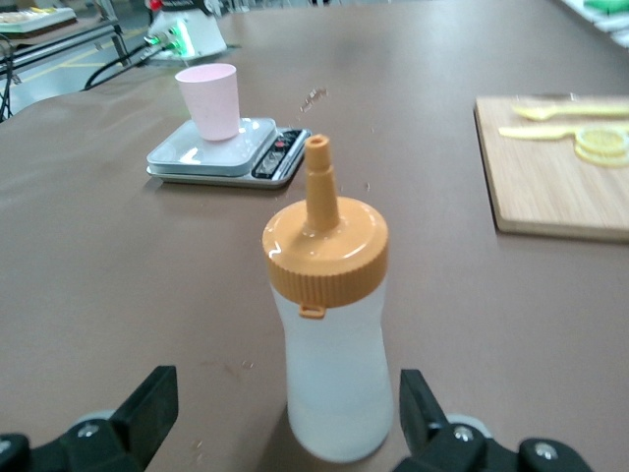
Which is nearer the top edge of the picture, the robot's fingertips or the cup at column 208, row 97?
the cup at column 208, row 97
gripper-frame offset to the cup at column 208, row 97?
left: 11.9 cm; up: 19.5 cm; forward: 32.8 cm
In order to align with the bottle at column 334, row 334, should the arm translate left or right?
right
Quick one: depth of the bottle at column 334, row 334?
15.2 cm
